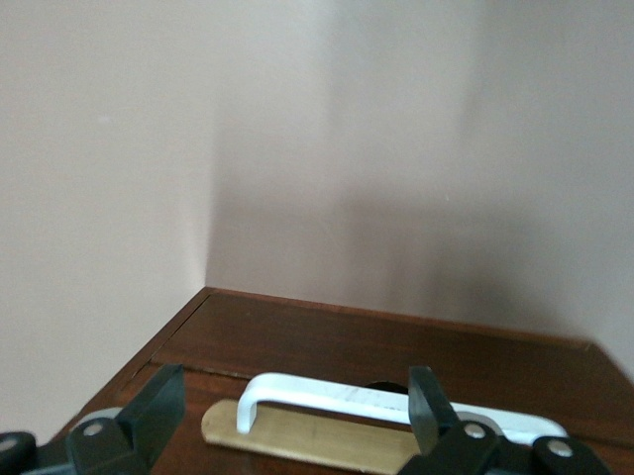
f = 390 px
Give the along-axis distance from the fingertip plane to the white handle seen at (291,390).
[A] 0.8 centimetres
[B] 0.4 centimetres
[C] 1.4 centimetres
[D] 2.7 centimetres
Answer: [D]
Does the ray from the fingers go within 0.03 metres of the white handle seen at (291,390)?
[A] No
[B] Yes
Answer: [B]
